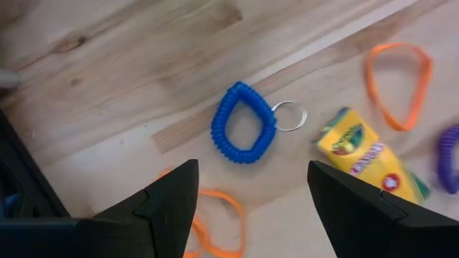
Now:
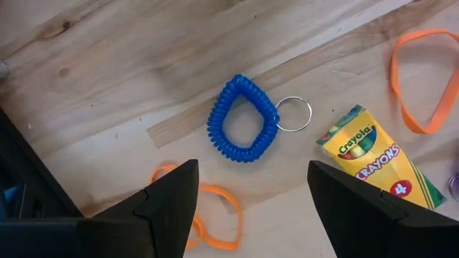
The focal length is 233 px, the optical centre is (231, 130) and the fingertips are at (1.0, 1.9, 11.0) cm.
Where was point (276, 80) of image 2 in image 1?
[271, 87]
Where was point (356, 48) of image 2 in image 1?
[337, 59]
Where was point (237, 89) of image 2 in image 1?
[237, 94]
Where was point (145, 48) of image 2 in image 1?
[152, 60]
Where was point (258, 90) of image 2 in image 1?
[257, 95]
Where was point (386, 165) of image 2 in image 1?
[375, 160]
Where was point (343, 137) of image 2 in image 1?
[335, 135]
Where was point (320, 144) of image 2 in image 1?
[314, 142]
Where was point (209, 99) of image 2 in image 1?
[212, 105]
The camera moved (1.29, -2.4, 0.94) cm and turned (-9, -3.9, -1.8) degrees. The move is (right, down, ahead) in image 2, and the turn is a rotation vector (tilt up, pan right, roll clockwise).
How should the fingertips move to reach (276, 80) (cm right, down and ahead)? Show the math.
In image 1: (271, 87)
Lens distortion: small
Without the rotation = (271, 87) rotated by (9, 3.9, 1.8) degrees = (292, 48)
Disparity in y = 48 - 80 = -32 px
Pixels from centre = 48 - 130 = -82 px
Depth = (focal length * move down - pixels from centre * move ahead) / disparity = (233 * (-2.4) - (-82) * 0.94) / (-32) = (-559.2 - (-77.08)) / (-32) = -482.12 / (-32) = 15.1 cm
Right of the camera = (x - centre x) * depth / focal length = (276 - 231) * 15.1 / 233 = 2.9 cm
Down from the camera = (y - centre y) * depth / focal length = (80 - 130) * 15.1 / 233 = -3.2 cm
Offset = (right, down, depth) - fingertips = (2.9, -3.2, 15.1) - (1.0, 1.9, 11.0) = (1.9, -5.1, 4.1) cm
Between the fingers? no
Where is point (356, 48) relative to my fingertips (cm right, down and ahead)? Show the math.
In image 1: (337, 59)
Lens distortion: small
Without the rotation = (337, 59) rotated by (9, 3.9, 1.8) degrees = (367, 17)
Disparity in y = 17 - 48 = -31 px
Pixels from centre = 17 - 130 = -113 px
Depth = (focal length * move down - pixels from centre * move ahead) / disparity = (233 * (-2.4) - (-113) * 0.94) / (-31) = (-559.2 - (-106.22)) / (-31) = -452.98 / (-31) = 14.6 cm
Right of the camera ≈ 8.0 cm
Down from the camera ≈ -5.2 cm
Offset = (right, down, depth) - fingertips = (8.0, -5.2, 14.6) - (1.0, 1.9, 11.0) = (7.0, -7.1, 3.6) cm
Between the fingers? no
